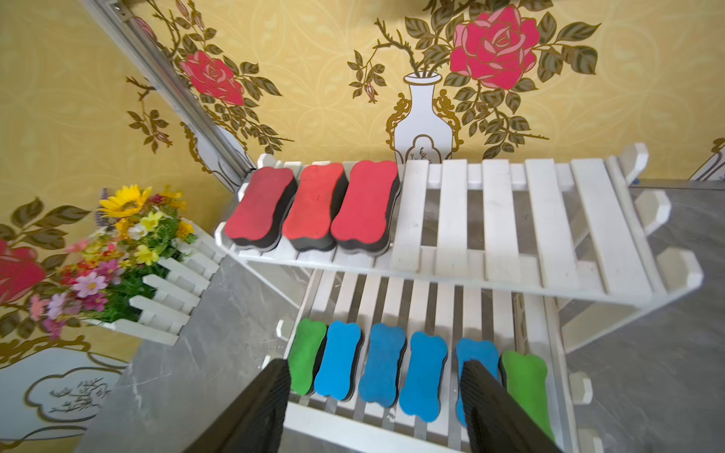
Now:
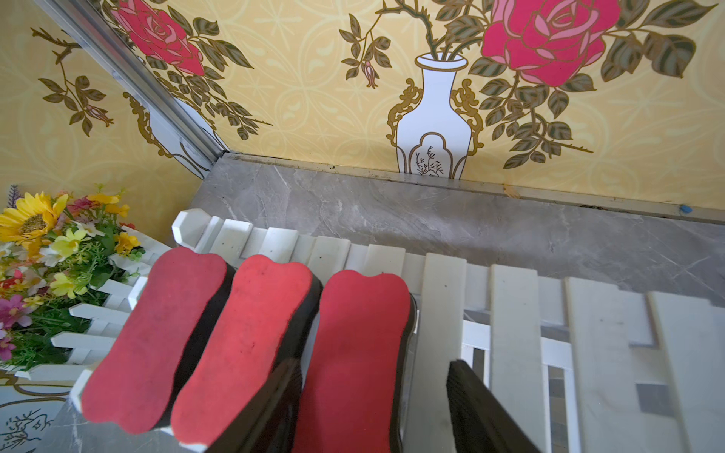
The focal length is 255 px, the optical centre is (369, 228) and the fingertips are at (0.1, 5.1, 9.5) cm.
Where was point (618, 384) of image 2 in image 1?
[503, 196]
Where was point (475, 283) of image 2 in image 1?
[433, 171]
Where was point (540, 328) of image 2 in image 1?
[467, 183]
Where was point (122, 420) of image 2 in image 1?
[248, 234]
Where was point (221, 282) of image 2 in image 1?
[290, 181]
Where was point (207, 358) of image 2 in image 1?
[295, 205]
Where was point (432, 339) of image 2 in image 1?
[409, 197]
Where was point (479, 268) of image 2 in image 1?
[436, 165]
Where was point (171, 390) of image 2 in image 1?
[272, 222]
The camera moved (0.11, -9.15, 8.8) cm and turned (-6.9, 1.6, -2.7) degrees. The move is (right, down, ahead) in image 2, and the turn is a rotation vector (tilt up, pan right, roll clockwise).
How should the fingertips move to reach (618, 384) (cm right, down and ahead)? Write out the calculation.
In image 1: (503, 196)
Lens distortion: small
Without the rotation = (503, 196) rotated by (6.9, -1.6, 2.7) degrees = (499, 171)
Disparity in y = 171 - 384 = -213 px
Pixels from centre = 171 - 228 = -57 px
Depth = (focal length * move down - pixels from centre * move ahead) / disparity = (255 * (-9.15) - (-57) * 8.8) / (-213) = (-2333.25 - (-501.6)) / (-213) = -1831.65 / (-213) = 8.6 cm
Right of the camera ~ 8.4 cm
Down from the camera ~ 4.9 cm
Offset = (right, down, depth) - fingertips = (8.4, 4.9, 8.6) - (0.1, 5.1, 9.5) = (8.3, -0.2, -0.9) cm
Between the fingers? no
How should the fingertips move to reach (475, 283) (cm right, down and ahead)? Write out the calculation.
In image 1: (433, 171)
Lens distortion: small, but non-square pixels can throw off triangulation
Depth by eye ~ 11.9 cm
Right of the camera ~ 4.9 cm
Down from the camera ~ 2.4 cm
Offset = (right, down, depth) - fingertips = (4.9, 2.4, 11.9) - (0.1, 5.1, 9.5) = (4.8, -2.7, 2.4) cm
Between the fingers? no
